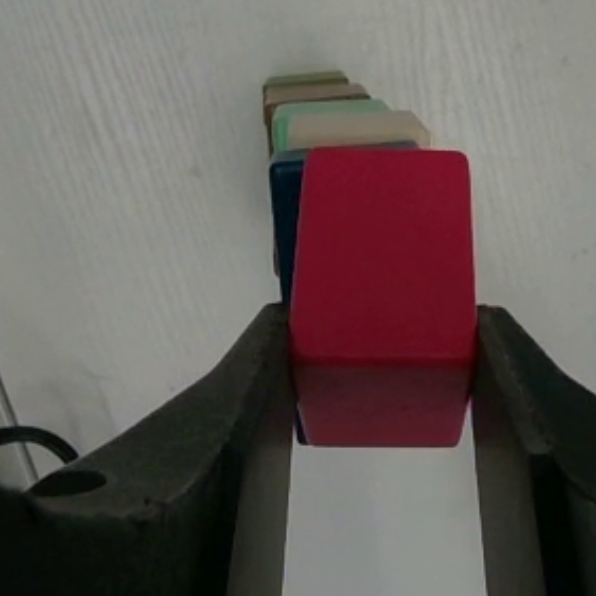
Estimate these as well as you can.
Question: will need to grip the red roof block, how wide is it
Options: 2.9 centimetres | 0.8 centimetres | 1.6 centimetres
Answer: 2.9 centimetres

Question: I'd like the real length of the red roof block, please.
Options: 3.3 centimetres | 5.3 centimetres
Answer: 5.3 centimetres

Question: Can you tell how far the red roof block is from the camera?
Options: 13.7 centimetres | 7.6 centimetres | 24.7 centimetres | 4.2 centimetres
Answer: 13.7 centimetres

